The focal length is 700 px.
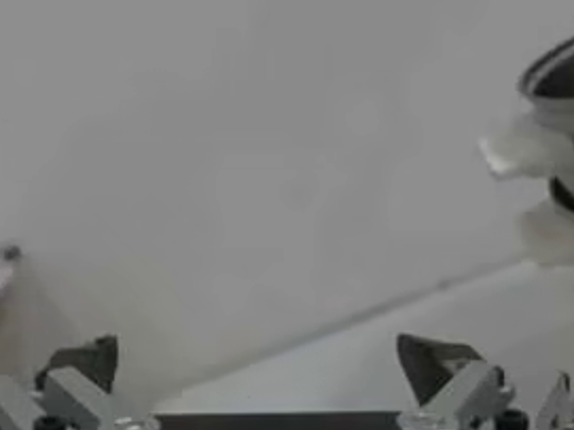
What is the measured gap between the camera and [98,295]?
75.9 centimetres

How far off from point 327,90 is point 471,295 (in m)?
0.247

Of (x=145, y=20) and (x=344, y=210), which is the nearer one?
(x=145, y=20)

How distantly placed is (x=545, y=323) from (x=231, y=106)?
0.352m

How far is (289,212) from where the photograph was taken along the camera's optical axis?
73.5cm

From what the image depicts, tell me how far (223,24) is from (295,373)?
13.97 inches

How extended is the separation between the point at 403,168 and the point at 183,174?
0.227 metres

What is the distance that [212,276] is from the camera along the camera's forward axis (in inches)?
29.65

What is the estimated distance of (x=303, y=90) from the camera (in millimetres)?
701

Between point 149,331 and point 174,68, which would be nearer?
point 174,68

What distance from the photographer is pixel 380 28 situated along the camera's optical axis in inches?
27.00

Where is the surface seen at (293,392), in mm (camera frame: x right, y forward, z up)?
(4, 668, -167)

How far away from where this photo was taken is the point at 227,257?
74.7cm

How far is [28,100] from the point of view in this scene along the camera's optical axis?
70.4cm

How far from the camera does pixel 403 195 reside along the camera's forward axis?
2.393 feet

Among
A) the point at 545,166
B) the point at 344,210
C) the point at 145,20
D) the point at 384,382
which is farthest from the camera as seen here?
the point at 344,210

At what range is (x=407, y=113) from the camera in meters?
0.708

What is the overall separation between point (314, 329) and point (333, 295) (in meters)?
0.043

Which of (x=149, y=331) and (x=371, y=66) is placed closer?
(x=371, y=66)

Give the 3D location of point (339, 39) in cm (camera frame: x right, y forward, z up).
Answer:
(5.1, 68.9, 17.4)

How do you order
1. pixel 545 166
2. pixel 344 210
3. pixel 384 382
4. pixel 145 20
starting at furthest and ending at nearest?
pixel 344 210 > pixel 145 20 > pixel 384 382 > pixel 545 166

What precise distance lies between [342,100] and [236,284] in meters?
0.226

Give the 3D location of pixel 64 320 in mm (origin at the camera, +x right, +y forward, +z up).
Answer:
(-251, 768, -119)
